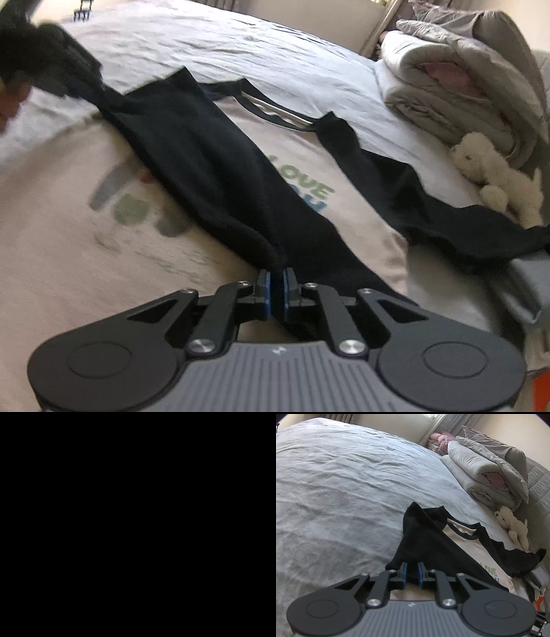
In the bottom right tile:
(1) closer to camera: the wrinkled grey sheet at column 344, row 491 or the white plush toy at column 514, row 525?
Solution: The wrinkled grey sheet is nearer the lens.
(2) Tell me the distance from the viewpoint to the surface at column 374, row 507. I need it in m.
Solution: It's 0.226 m away.
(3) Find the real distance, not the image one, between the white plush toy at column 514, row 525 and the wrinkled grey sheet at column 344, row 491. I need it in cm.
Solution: They're about 75.9 cm apart.
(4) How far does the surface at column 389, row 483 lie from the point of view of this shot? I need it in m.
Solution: Around 0.313 m.
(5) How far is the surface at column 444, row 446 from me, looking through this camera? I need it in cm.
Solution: The surface at column 444, row 446 sits about 135.6 cm away.
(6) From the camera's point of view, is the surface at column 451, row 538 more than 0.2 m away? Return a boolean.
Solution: true
